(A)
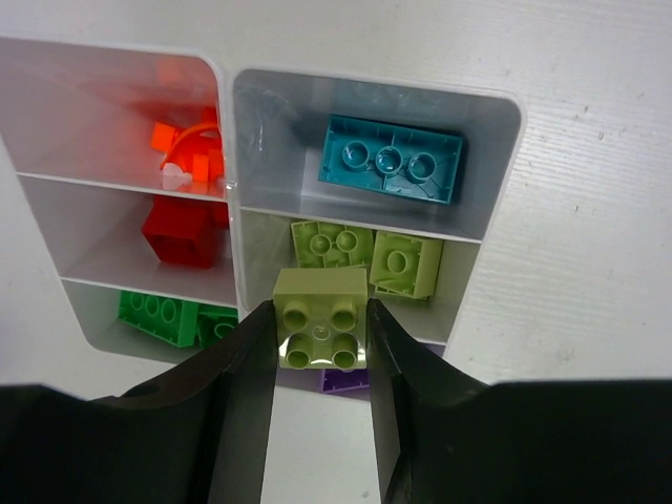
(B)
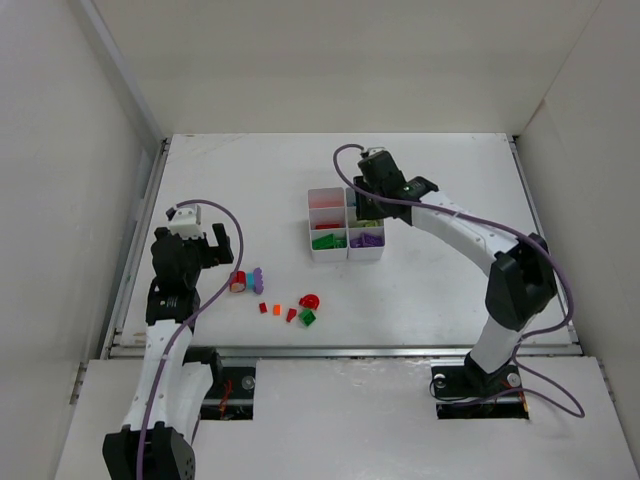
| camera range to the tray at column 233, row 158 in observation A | 14.8cm |
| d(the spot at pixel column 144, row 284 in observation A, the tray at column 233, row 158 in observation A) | 9.6cm |
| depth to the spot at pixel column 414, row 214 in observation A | 24.4cm |
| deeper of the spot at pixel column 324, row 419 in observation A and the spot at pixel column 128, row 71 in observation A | The spot at pixel column 324, row 419 in observation A |
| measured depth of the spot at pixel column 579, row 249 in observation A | 25.8cm |
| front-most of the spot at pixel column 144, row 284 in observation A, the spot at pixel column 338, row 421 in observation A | The spot at pixel column 144, row 284 in observation A |
